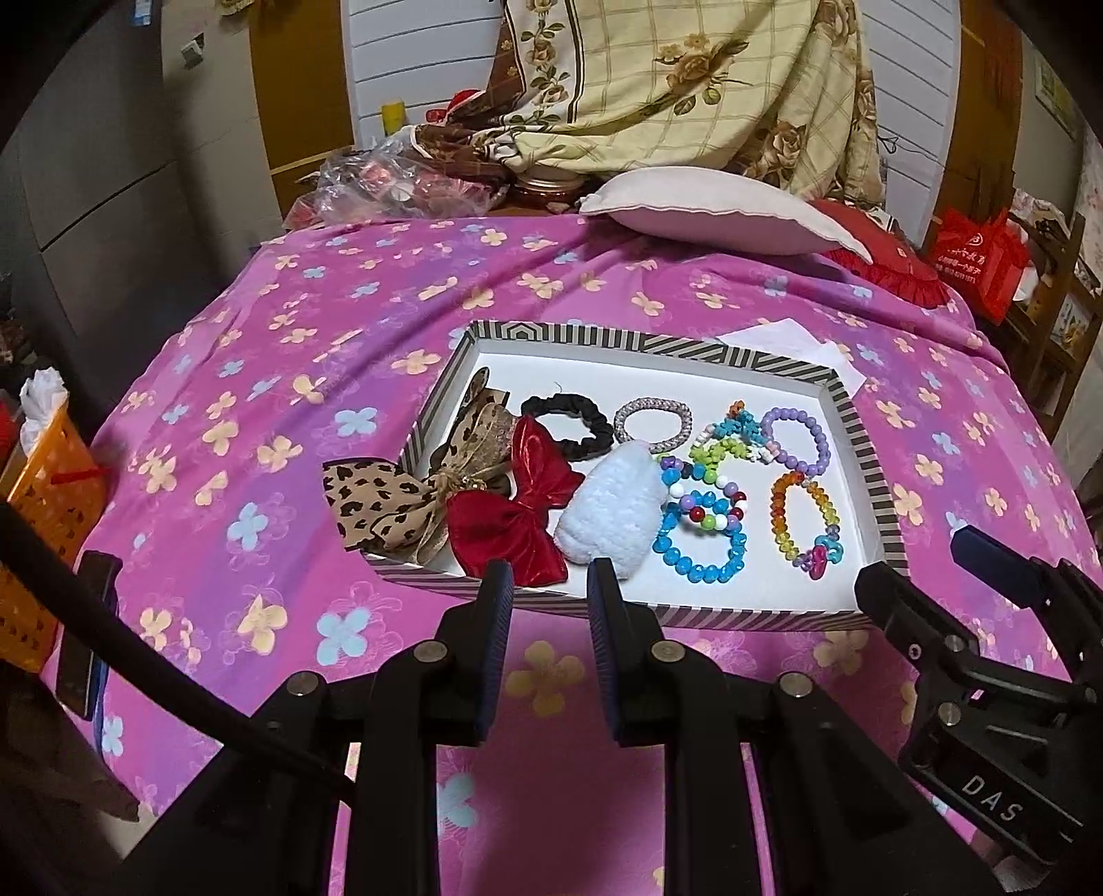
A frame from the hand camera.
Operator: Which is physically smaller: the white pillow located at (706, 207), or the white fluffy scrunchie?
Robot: The white fluffy scrunchie
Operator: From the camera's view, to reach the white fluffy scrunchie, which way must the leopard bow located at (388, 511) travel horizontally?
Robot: Right
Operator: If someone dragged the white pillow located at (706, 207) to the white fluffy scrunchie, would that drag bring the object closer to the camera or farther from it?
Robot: Closer
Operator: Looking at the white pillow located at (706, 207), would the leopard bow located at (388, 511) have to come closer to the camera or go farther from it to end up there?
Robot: Farther
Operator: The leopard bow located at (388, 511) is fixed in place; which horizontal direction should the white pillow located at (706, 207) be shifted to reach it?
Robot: Left
